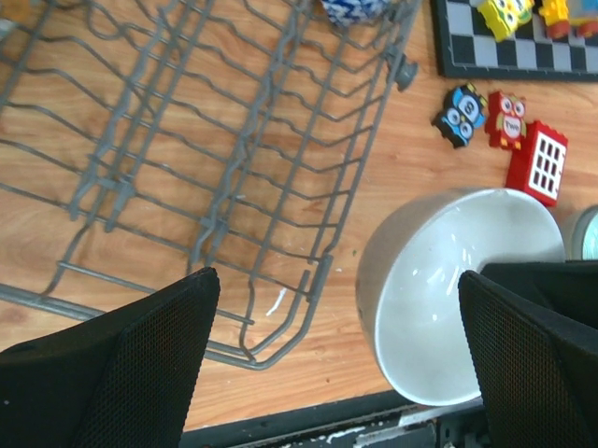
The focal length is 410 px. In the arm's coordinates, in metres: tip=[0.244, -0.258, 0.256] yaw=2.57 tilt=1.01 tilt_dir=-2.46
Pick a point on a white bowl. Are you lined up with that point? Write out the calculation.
White bowl: pixel (461, 229)
Going straight down, the gripper lands at: (216, 261)
Gap right in the image ≈ 0.104 m
Gap up in the image ≈ 0.024 m
Image right, in the arm's axes = (cos(yaw), sin(yaw)) = (cos(2.57), sin(2.57)) = (-0.841, 0.541)
Image up, in the arm's axes = (-sin(yaw), cos(yaw)) = (-0.541, -0.841)
Move = gap right * image right + gap up * image up = 0.104 * (-0.841, 0.541) + 0.024 * (-0.541, -0.841) = (-0.100, 0.036) m
New position = tip + move = (0.244, -0.258) + (-0.100, 0.036) = (0.144, -0.222) m
Length of the move = sqrt((-0.100)^2 + 0.036^2) = 0.106 m
Lined up (within 0.02 m)? 0.106 >= 0.02, so no
